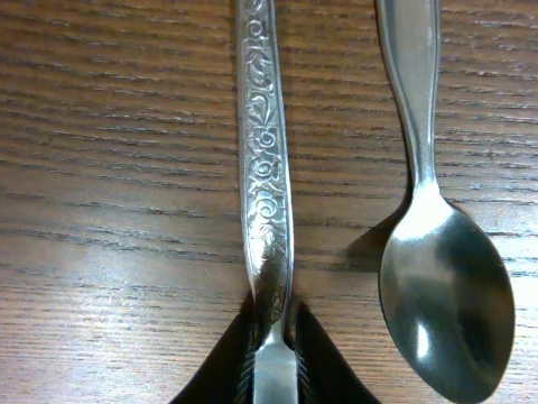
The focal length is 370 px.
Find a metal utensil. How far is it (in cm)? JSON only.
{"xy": [262, 132], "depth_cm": 7.2}
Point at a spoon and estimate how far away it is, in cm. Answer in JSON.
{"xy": [445, 285], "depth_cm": 8.0}
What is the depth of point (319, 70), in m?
0.067
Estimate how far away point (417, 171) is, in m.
0.075
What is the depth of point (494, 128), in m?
0.071
